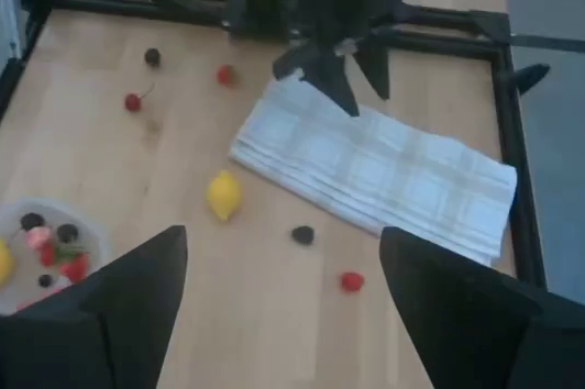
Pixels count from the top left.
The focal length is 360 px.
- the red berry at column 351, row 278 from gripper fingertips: 13.5 inches.
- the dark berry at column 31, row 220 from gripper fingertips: 16.4 inches.
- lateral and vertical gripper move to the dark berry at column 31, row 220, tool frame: Left: 10.5 inches, down: 5.1 inches.
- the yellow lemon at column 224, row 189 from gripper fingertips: 12.7 inches.
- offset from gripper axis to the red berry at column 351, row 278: Right: 4.6 inches, down: 7.5 inches.
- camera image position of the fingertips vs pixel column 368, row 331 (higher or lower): Higher.
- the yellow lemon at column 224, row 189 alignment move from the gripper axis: Left: 1.3 inches, down: 3.8 inches.
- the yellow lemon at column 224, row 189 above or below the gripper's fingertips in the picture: Above.
